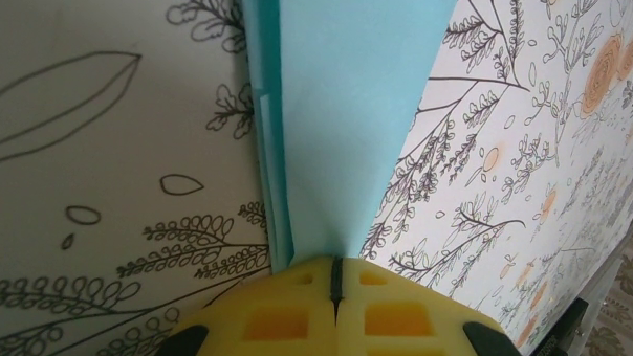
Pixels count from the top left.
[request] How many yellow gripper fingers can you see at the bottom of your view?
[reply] Two
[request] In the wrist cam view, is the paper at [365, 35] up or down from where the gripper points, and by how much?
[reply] 0.056 meters up
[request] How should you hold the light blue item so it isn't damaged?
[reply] Gently, without creasing it
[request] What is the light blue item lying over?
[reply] It is over a white surface printed with leafy plant drawings.
